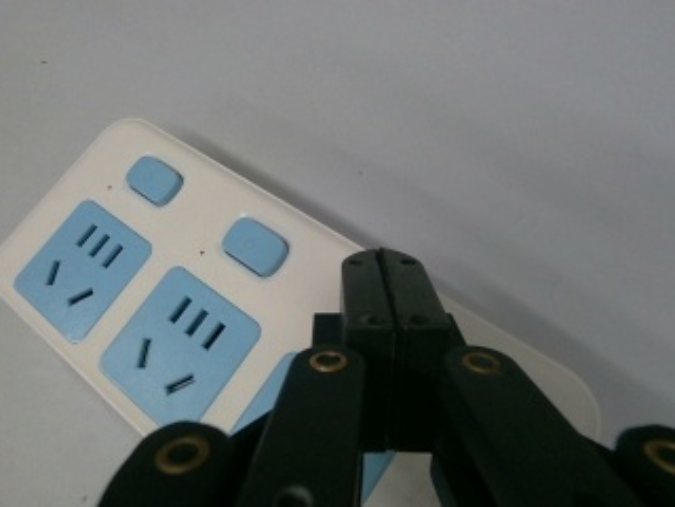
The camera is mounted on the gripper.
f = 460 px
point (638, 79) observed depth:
0.149 m
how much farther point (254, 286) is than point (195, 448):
0.063 m
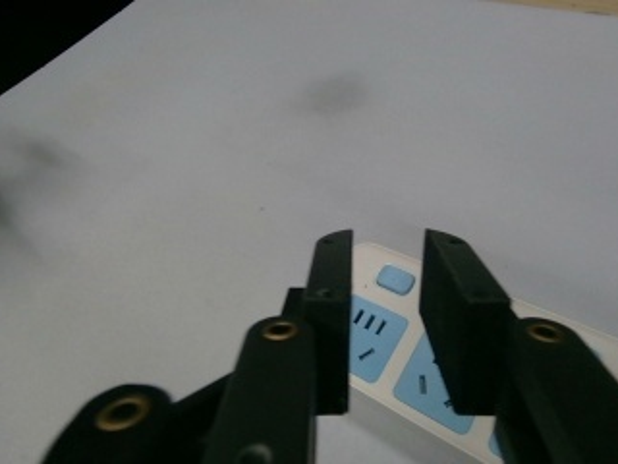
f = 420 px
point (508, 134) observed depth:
0.269 m
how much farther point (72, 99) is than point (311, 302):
0.417 m
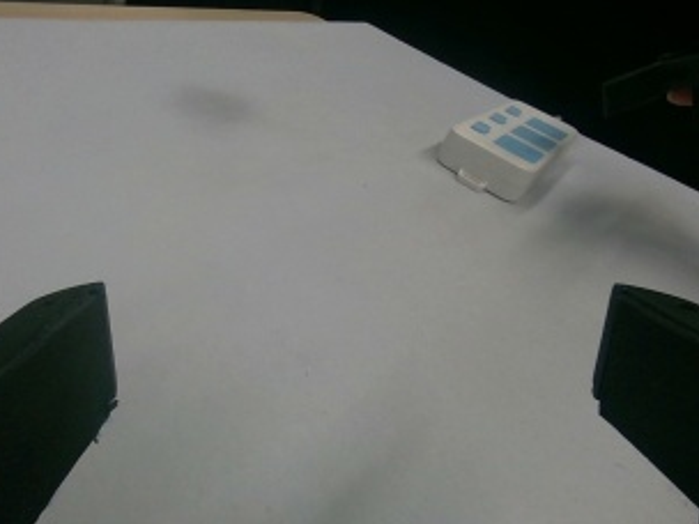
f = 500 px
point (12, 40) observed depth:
0.325 m
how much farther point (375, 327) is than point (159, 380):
0.058 m
